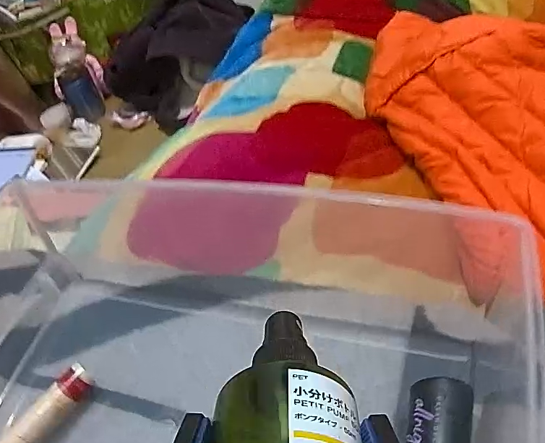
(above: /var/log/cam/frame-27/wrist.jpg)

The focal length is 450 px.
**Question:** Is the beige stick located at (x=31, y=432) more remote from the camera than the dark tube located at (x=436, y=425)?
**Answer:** Yes

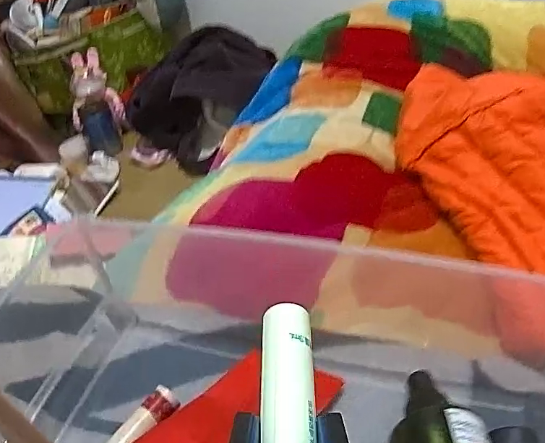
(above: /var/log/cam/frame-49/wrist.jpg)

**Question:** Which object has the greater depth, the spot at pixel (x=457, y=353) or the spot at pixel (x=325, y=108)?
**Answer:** The spot at pixel (x=325, y=108)

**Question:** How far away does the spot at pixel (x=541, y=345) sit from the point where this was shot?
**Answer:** ~6.6 in

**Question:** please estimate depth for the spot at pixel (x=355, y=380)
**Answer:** ~8.2 in

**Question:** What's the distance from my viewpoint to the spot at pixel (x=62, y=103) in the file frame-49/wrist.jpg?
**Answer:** ~67.0 in

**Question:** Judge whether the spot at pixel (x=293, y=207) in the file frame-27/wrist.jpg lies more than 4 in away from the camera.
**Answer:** Yes

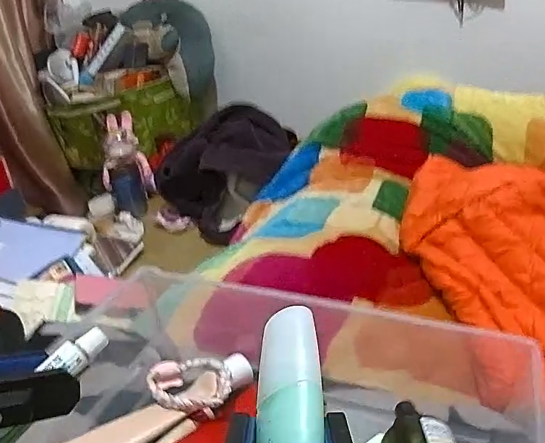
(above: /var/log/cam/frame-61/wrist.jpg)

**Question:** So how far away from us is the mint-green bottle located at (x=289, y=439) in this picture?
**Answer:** ~3.7 in

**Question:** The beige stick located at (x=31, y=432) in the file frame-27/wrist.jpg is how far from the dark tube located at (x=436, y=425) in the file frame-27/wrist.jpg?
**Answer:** ~6.9 in

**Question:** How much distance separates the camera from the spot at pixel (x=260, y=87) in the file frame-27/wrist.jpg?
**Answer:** ~22.9 in

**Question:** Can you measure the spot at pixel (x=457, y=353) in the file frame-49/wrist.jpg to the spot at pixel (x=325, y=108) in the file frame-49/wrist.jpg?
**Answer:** ~19.7 in

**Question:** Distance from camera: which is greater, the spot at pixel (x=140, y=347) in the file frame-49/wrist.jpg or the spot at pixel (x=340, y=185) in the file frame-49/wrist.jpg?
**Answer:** The spot at pixel (x=340, y=185) in the file frame-49/wrist.jpg

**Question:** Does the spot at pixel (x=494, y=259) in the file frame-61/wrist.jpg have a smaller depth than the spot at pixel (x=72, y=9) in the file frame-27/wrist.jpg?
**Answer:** Yes

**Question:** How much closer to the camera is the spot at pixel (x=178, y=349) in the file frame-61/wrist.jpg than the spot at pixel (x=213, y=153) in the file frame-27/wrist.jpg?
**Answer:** 5.2 in

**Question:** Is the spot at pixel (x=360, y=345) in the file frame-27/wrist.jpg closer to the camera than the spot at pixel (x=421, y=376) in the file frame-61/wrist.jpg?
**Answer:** Yes

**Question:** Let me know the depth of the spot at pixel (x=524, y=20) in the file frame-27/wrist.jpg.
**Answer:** ~22.9 in

